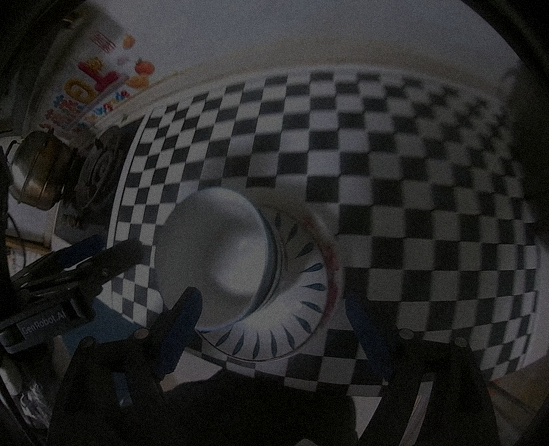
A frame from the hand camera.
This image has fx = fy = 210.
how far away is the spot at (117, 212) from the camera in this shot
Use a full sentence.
Measured from the camera, the spot at (117, 212) is 38.3 centimetres away.

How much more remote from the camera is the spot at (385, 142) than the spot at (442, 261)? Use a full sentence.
The difference in camera distance, the spot at (385, 142) minus the spot at (442, 261), is 5.0 centimetres.

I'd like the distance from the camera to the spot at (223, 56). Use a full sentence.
From where the picture was taken, the spot at (223, 56) is about 33.3 centimetres away.

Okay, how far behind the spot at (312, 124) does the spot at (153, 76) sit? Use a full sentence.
Along the viewing axis, the spot at (153, 76) lies beyond the spot at (312, 124) by 7.8 centimetres.

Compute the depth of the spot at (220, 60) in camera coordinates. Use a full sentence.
The picture puts the spot at (220, 60) at a depth of 34.0 centimetres.

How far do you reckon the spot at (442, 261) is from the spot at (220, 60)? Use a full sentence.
Measured point to point, the spot at (442, 261) and the spot at (220, 60) are 55.1 centimetres apart.

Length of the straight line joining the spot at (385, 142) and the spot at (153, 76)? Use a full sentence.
The 3D distance between the spot at (385, 142) and the spot at (153, 76) comes to 56.5 centimetres.

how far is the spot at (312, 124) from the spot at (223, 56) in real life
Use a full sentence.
From the spot at (223, 56) to the spot at (312, 124) it is 28.1 centimetres.

